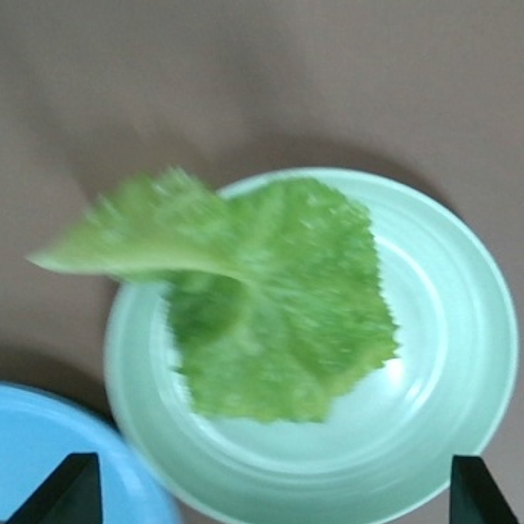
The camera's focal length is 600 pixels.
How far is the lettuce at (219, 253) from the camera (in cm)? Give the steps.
Physical span ≈ 14.4 cm
Opposite edges: (136, 177), (358, 380)
Span in pixels = √((358 − 136)² + (380 − 177)²) = 301 px
Distance from the camera = focal length × physical span ÷ span in pixels = 600 × 14.4 ÷ 301 = 28.7 cm
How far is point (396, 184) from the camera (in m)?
0.269
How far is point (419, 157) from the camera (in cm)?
28.9
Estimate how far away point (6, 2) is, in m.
0.255
